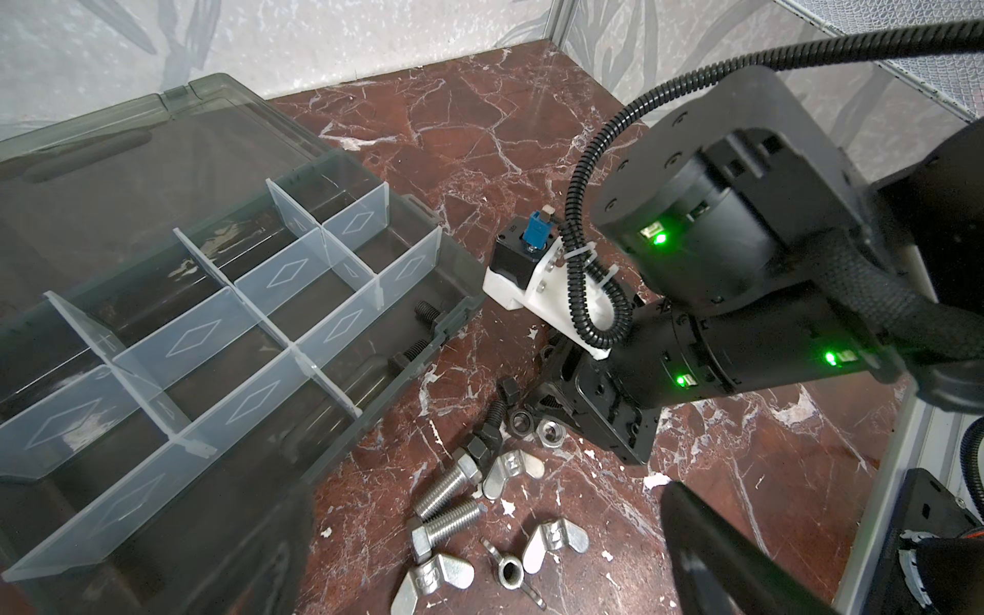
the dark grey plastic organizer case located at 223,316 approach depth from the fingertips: 15.9 centimetres
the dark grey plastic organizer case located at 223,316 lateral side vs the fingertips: Left
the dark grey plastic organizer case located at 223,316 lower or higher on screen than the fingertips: Higher
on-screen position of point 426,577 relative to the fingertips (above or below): Below
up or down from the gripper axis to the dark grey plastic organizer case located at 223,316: Down
